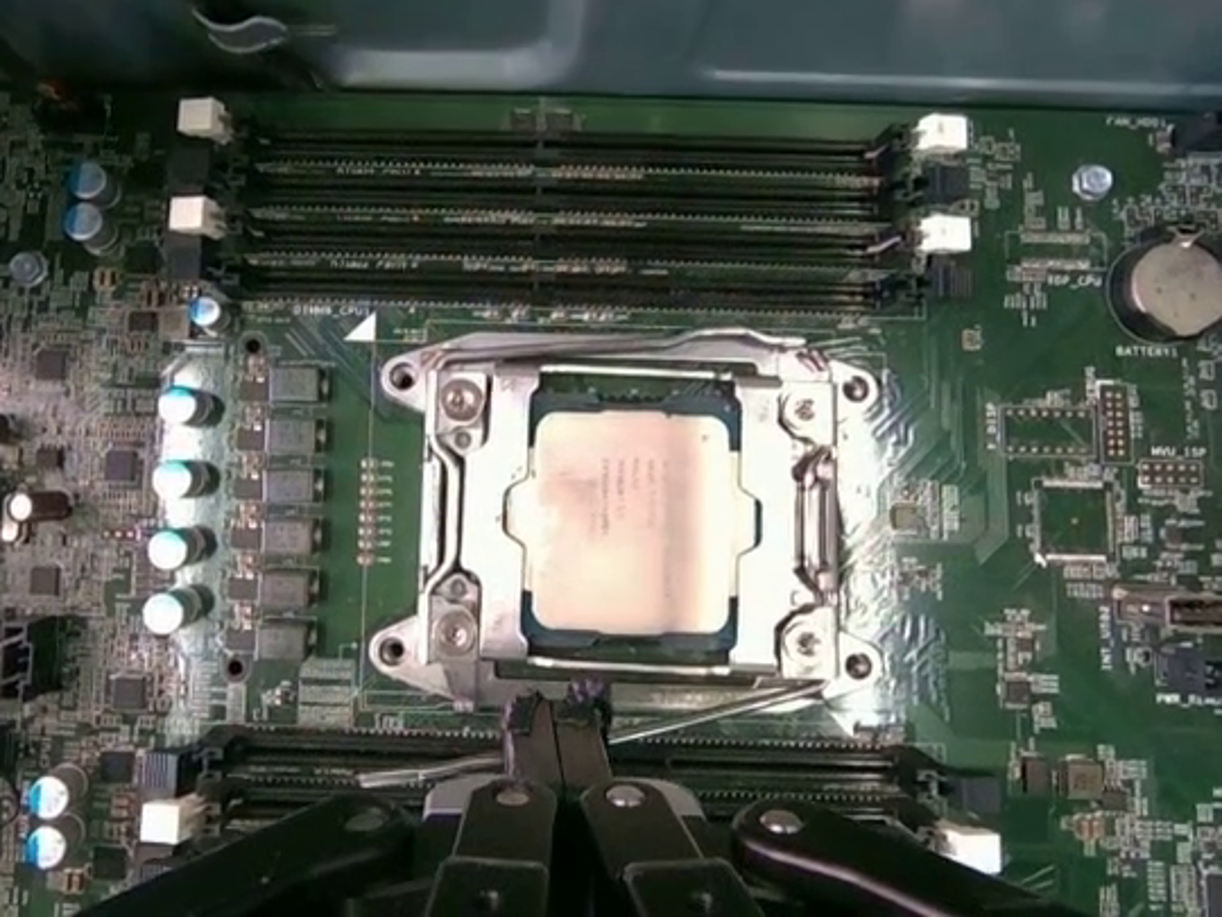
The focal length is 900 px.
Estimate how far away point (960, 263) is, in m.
0.17
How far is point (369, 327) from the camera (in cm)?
19.1
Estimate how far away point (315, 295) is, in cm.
18.9
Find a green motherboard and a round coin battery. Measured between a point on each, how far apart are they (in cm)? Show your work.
Green motherboard: at (1064, 576), depth ≈ 18.4 cm
Round coin battery: at (1162, 281), depth ≈ 18.5 cm
Offset in the image plane ≈ 6.5 cm
Depth offset = 18.5 - 18.4 = 0.1 cm
Straight-line distance = sqrt(offset in the image plane^2 + depth offset^2) = sqrt(6.5^2 + 0.1^2) = 6.5 cm
